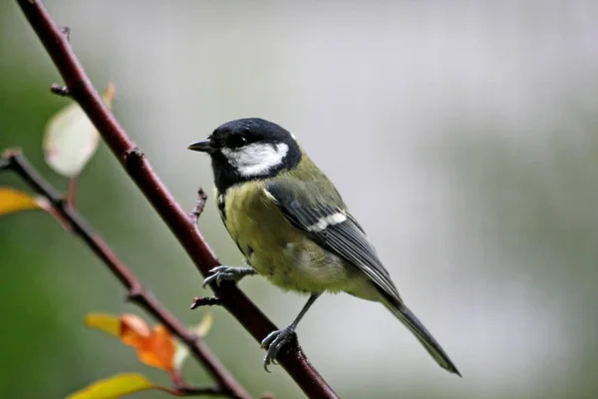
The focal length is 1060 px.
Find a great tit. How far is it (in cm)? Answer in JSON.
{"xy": [296, 227], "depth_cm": 37.6}
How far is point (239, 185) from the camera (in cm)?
37.9
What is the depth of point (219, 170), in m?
0.385
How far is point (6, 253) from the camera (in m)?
0.488
